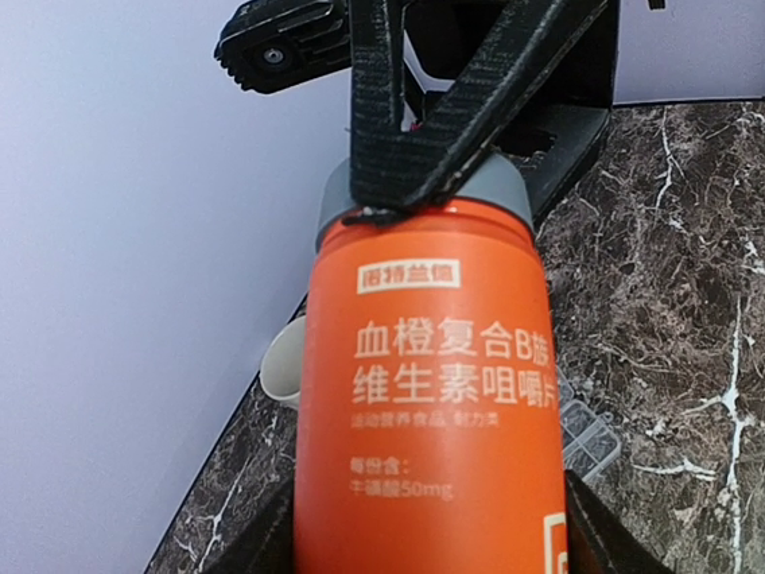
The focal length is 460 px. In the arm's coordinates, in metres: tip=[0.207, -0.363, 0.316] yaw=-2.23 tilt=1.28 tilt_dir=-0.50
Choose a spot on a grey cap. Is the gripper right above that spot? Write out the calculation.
Grey cap: pixel (494, 183)
Going straight down, the gripper lands at: (431, 497)
Gap right in the picture ≈ 0.035 m
Gap up in the picture ≈ 0.046 m
Picture right, in the arm's axes = (cos(yaw), sin(yaw)) = (cos(-2.23), sin(-2.23)) = (-0.612, -0.790)
Picture up, in the arm's axes = (-sin(yaw), cos(yaw)) = (0.790, -0.612)
Move = gap right × picture right + gap up × picture up = 0.035 × (-0.612, -0.790) + 0.046 × (0.790, -0.612) = (0.015, -0.056) m
New position = tip + move = (0.207, -0.363) + (0.015, -0.056) = (0.222, -0.419) m
Distance to move = √(0.015² + (-0.056)²) = 0.058 m
Lined up (within 0.02 m)? 0.058 ≥ 0.02, so no
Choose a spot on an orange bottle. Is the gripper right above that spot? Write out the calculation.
Orange bottle: pixel (428, 442)
Going straight down, the gripper lands at: (431, 497)
Gap right in the picture ≈ 0.017 m
Gap up in the picture ≈ -0.002 m
Picture right, in the arm's axes = (cos(yaw), sin(yaw)) = (cos(-2.23), sin(-2.23)) = (-0.612, -0.790)
Picture up, in the arm's axes = (-sin(yaw), cos(yaw)) = (0.790, -0.612)
Move = gap right × picture right + gap up × picture up = 0.017 × (-0.612, -0.790) + (-0.002) × (0.790, -0.612) = (-0.012, -0.012) m
New position = tip + move = (0.207, -0.363) + (-0.012, -0.012) = (0.195, -0.375) m
Distance to move = √((-0.012)² + (-0.012)²) = 0.017 m
Lined up (within 0.02 m)? 0.017 < 0.02, so yes
